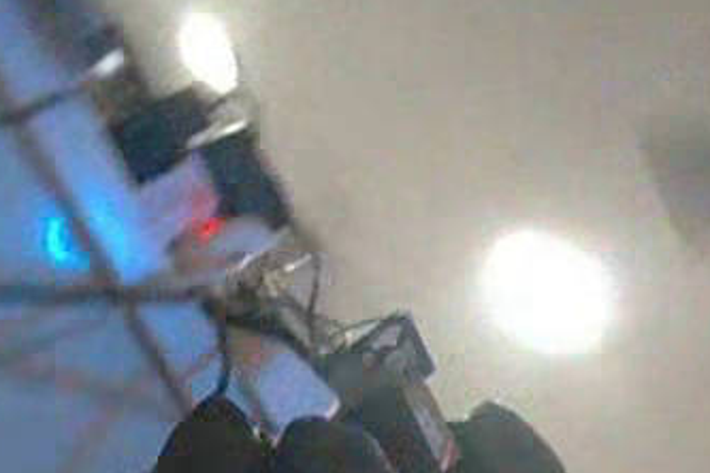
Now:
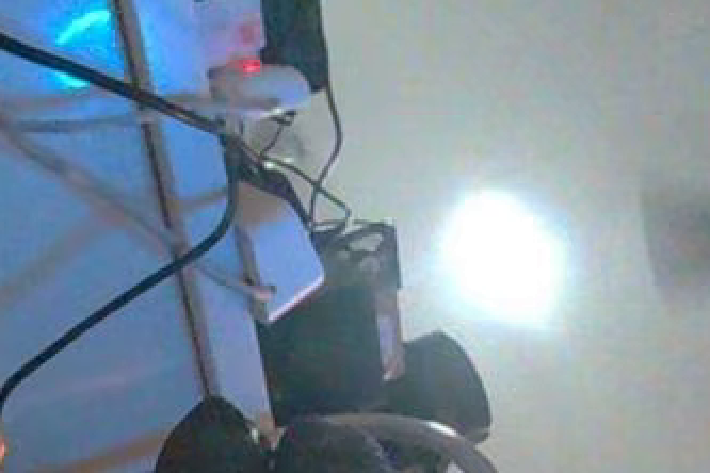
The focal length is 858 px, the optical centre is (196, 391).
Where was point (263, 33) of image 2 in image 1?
[214, 192]
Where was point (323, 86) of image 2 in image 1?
[284, 222]
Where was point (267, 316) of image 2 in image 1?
hidden
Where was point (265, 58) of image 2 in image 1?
[223, 213]
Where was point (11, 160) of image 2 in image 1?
[12, 382]
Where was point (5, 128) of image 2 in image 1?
out of view
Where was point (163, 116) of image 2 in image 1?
[136, 303]
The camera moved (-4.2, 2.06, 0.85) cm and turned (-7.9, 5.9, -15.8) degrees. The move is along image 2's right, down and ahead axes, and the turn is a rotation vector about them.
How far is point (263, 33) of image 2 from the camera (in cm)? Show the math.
Match in image 1: (214, 192)
Lens distortion: small
Corrected for the turn = (214, 192) rotated by (7.9, -5.9, 15.8) degrees = (198, 65)
Parallax in x = 198 - 263 = -65 px
Pixels from centre = 198 - 196 = 2 px
Depth = (focal length * move right - pixels from centre * move ahead) / parallax = (858 * (-4.2) - 2 * 0.85) / (-65) = (-3603.6 - 1.7) / (-65) = -3605.3 / (-65) = 55.5 cm
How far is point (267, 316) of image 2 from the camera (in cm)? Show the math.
Match in image 1: hidden, so can't triangulate
Estimated depth ~ 55.7 cm
